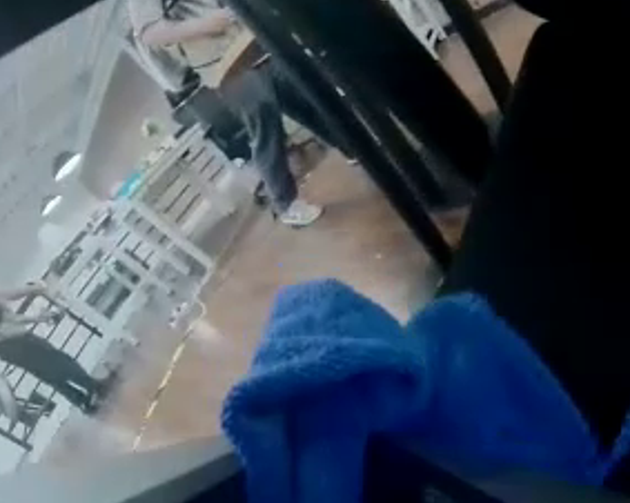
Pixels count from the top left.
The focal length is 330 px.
- Check which of pixel (x=279, y=30) and the cloth @ (x=386, y=388) is farther from the camera.
- pixel (x=279, y=30)
- In this picture, how far from the camera is pixel (x=288, y=383), in mm?
- 80 mm
- I'm trying to figure out if pixel (x=384, y=50) or pixel (x=214, y=10) is closer to the camera. Which?
- pixel (x=384, y=50)
- Please tell me the depth of pixel (x=408, y=110) as seen from the camera. Use mm.
- 202 mm
- Estimate how far from the lens pixel (x=203, y=32) is. Use mm.
- 1121 mm
- Distance from the cloth @ (x=386, y=388) to pixel (x=288, y=383), in mm?
- 27 mm
- What is the true 3D distance from pixel (x=408, y=110) to pixel (x=384, y=50), in mm?
- 42 mm
